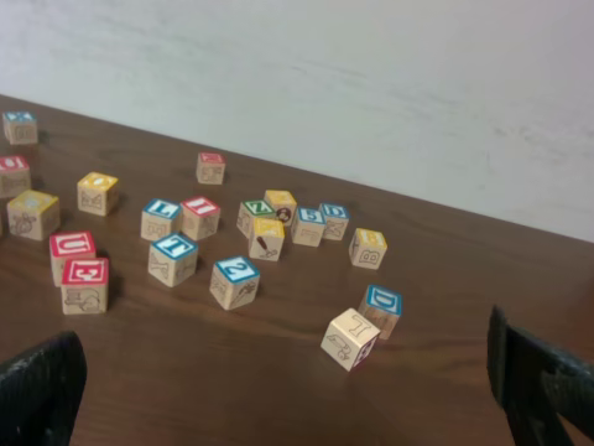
Is the breadth of the cube at (352, 333) smaller than 6 centimeters? (yes/no)
Answer:
Yes.
